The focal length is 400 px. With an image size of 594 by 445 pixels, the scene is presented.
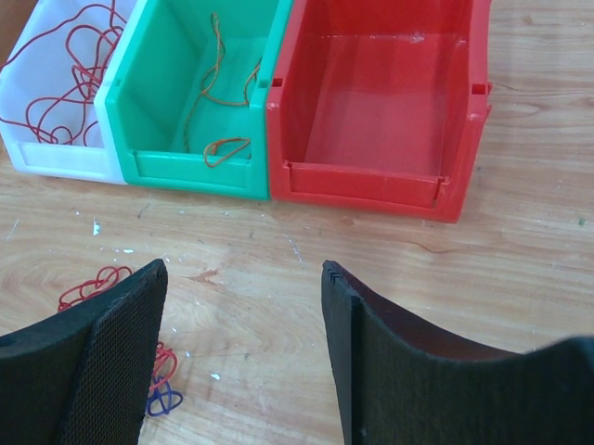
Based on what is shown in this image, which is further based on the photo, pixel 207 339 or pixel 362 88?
pixel 362 88

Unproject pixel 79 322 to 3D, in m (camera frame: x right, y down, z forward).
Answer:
(-0.048, 0.022, 0.084)

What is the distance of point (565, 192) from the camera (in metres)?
0.270

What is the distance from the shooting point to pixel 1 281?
1.084 ft

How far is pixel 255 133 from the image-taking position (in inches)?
9.91

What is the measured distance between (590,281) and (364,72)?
21.2 cm

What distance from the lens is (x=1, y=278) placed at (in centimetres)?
33.1

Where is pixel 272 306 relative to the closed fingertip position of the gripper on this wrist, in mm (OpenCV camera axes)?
(2, 40, 130)

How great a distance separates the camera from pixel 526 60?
0.309 m

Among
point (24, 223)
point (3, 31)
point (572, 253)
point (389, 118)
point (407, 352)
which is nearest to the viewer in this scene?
point (407, 352)

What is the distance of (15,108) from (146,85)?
0.392 feet

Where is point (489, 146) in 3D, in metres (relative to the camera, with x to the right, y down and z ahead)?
(0.133, -0.053, 0.290)

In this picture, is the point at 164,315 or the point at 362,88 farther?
the point at 362,88

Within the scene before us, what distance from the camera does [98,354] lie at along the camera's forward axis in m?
0.082

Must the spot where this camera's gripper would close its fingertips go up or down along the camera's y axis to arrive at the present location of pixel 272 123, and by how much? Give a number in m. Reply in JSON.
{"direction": "up", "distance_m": 0.080}

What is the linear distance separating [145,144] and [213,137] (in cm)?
5.8

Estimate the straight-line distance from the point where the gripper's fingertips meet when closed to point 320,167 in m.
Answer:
0.124

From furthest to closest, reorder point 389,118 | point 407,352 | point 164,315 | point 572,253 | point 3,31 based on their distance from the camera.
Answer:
point 3,31 → point 389,118 → point 164,315 → point 572,253 → point 407,352

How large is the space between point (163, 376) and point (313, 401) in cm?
10.6

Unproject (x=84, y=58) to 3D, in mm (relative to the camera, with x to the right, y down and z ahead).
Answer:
(-203, -157, 362)

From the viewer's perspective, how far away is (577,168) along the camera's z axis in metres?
0.274

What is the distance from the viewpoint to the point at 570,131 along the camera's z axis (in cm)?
28.4

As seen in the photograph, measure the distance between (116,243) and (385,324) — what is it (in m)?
0.288

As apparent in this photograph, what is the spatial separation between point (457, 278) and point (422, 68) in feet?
0.548

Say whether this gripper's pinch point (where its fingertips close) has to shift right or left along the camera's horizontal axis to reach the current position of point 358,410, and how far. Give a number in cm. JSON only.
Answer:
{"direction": "right", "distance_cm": 3.4}

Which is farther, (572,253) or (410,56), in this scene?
(410,56)

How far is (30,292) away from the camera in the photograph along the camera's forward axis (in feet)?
1.051
